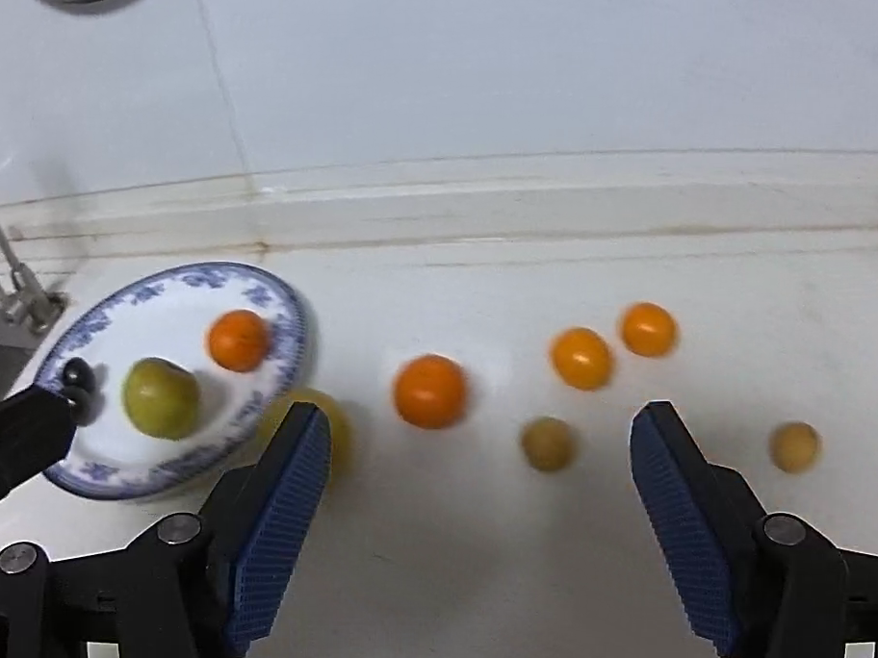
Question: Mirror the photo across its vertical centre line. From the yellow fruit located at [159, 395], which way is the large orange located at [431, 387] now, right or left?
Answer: left

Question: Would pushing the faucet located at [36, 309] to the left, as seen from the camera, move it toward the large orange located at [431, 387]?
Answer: no

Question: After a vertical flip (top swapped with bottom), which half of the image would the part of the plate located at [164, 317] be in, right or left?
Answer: left

